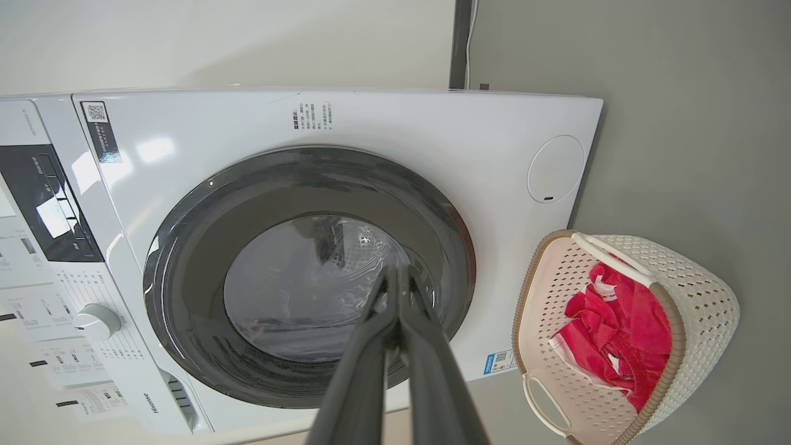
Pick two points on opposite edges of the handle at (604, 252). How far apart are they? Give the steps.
Real size ≈ 10.1 cm
Endpoints: (573, 233), (654, 282)
Size in the image = sqrt((654 - 573)^2 + (282 - 233)^2) = 95 px
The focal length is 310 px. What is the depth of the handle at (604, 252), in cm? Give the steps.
Distance from the camera = focal length * real size / size in the image = 310 * 10.1 / 95 = 33.0 cm
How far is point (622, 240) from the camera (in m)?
0.39
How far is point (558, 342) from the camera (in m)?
0.55
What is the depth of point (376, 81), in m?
0.78
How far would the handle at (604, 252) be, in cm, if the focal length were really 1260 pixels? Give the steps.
Distance from the camera = focal length * real size / size in the image = 1260 * 10.1 / 95 = 134.0 cm
